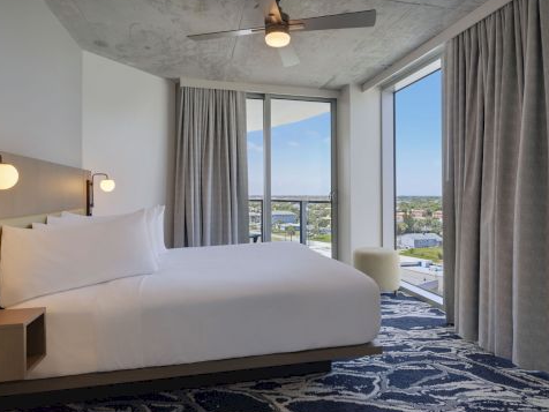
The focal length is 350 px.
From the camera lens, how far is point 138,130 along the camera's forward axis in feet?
12.7

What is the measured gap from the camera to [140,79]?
3869mm

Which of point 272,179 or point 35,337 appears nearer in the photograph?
point 35,337

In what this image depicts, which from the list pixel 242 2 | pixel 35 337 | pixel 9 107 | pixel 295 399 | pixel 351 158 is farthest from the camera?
pixel 351 158

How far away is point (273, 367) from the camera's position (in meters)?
2.00

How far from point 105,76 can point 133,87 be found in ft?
1.05

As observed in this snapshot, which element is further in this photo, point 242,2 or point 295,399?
point 242,2

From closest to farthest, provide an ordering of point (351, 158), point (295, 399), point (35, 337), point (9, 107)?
point (35, 337), point (295, 399), point (9, 107), point (351, 158)

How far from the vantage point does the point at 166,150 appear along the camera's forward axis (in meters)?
4.15

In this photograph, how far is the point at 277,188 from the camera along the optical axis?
4.62m

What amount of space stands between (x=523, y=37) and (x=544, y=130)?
0.64 m

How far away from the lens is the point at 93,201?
346cm

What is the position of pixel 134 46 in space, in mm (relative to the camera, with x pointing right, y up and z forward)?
(-1311, 1487, 3278)

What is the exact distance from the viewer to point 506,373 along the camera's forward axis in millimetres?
2091

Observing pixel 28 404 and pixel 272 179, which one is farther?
pixel 272 179

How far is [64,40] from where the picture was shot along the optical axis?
9.59 ft

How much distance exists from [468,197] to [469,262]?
0.48 m

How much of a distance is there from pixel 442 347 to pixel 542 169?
1363mm

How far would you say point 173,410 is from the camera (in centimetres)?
172

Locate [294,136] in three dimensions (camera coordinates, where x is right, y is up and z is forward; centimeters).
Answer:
(27, 93, 470)

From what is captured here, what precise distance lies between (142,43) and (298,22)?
1624mm

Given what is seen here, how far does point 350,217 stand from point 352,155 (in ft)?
2.53

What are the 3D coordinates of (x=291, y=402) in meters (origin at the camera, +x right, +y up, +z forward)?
(0.09, -1.03, 1.78)
